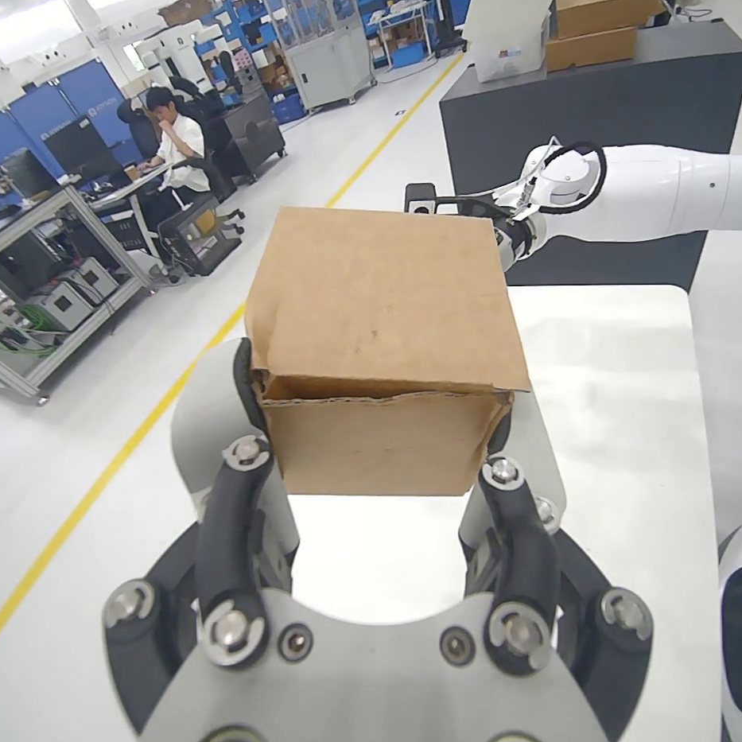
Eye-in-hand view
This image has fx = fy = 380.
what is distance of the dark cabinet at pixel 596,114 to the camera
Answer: 94 cm
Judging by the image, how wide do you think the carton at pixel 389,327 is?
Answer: 7 cm
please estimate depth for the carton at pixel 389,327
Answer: 10 cm
